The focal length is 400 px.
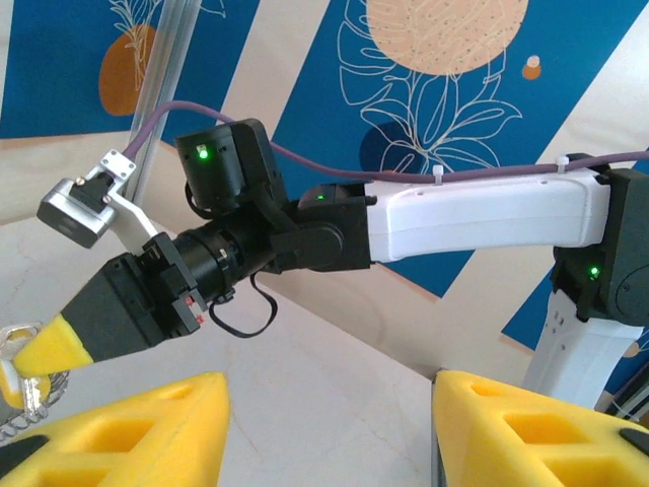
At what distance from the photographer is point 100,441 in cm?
6.9

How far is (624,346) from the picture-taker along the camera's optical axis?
0.330 m

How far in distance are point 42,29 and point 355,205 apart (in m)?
0.500

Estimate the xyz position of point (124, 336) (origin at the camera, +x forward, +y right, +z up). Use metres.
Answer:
(0.251, -0.127, -0.059)

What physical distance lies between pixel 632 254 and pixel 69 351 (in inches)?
14.99

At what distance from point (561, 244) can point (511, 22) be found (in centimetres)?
44.2

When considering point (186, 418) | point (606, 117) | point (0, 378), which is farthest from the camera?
point (606, 117)

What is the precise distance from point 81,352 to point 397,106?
0.580 meters

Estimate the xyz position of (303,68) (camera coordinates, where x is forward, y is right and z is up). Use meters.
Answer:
(0.680, -0.037, 0.298)

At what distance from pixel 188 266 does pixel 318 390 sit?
0.365 m

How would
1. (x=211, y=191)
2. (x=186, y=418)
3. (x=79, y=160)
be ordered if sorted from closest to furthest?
(x=186, y=418), (x=211, y=191), (x=79, y=160)

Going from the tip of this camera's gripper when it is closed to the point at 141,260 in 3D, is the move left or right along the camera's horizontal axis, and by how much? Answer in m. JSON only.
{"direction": "left", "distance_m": 0.128}

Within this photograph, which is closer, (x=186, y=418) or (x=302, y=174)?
(x=186, y=418)

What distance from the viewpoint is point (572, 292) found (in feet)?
1.141

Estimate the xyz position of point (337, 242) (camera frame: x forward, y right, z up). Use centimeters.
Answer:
(30.0, 0.9, 0.0)

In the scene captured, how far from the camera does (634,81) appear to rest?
1.881 feet

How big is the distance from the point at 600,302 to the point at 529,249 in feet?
1.279

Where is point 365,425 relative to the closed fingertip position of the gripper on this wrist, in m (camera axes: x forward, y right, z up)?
(0.464, 0.055, -0.222)

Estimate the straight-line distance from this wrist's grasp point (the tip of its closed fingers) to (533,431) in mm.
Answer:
42

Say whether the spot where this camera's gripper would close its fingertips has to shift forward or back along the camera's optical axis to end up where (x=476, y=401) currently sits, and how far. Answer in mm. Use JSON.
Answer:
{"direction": "back", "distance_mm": 20}

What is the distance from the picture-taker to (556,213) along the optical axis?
0.298m

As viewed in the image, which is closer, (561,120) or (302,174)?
(561,120)

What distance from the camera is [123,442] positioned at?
7.3 cm

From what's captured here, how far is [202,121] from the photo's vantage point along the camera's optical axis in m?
0.752

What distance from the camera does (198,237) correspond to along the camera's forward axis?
0.993 ft

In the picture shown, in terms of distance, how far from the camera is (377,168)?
700 mm

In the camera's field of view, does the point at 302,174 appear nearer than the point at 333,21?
No
